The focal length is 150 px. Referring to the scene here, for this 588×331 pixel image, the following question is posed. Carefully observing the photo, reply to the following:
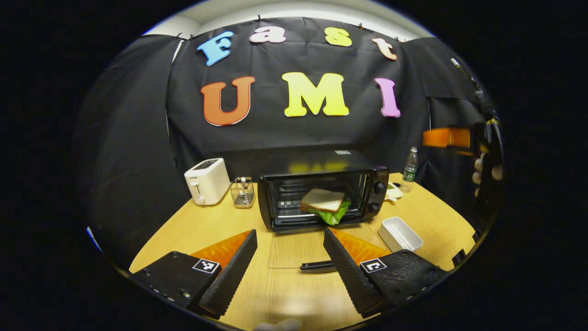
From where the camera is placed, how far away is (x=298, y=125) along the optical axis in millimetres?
651

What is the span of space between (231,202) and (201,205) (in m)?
0.133

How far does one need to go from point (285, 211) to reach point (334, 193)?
0.502ft

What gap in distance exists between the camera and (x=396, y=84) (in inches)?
21.63

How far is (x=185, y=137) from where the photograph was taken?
636mm

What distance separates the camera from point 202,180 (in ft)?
1.463

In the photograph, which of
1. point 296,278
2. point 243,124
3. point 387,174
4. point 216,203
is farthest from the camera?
point 243,124

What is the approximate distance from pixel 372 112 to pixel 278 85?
1.650 ft

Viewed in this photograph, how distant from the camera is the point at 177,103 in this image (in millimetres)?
545

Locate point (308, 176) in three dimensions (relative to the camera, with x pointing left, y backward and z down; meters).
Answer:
(-0.034, -0.312, 0.016)

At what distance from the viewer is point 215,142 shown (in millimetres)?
658

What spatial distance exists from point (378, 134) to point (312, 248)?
0.701 m

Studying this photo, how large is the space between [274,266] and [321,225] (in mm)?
180

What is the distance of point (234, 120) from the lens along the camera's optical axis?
632 mm

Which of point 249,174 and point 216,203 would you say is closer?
point 216,203

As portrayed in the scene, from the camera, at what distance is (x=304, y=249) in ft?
1.016

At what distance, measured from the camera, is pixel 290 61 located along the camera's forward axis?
54.8cm

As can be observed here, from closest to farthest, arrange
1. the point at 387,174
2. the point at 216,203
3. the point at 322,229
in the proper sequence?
the point at 387,174 < the point at 322,229 < the point at 216,203

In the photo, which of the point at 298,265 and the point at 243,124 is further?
the point at 243,124

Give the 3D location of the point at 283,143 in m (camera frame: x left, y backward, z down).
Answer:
(0.040, -0.676, -0.141)

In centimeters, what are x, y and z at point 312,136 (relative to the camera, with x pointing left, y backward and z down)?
(-9.6, -66.9, -17.8)

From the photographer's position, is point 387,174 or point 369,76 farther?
point 369,76

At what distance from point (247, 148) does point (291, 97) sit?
0.348 m
